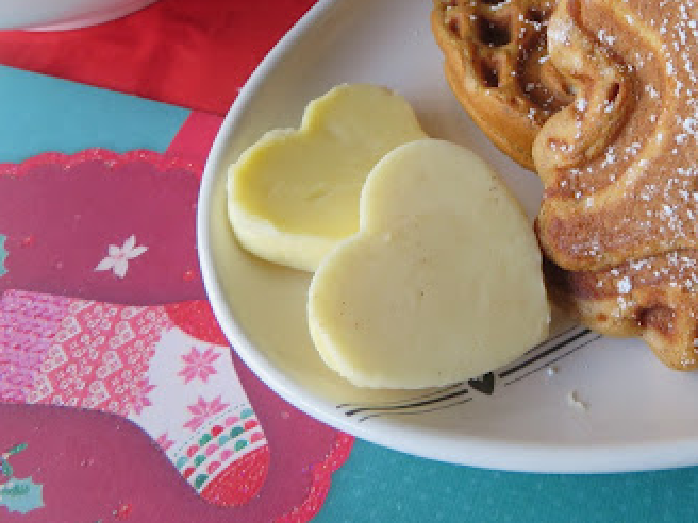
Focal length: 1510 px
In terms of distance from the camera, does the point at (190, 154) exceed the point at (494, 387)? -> yes
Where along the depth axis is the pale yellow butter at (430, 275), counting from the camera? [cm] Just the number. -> 29.1
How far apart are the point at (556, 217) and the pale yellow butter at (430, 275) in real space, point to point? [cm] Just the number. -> 2.8
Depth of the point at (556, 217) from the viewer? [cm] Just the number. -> 30.1
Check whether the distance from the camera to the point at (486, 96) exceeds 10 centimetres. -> yes
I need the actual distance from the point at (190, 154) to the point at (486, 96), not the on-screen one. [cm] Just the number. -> 8.0
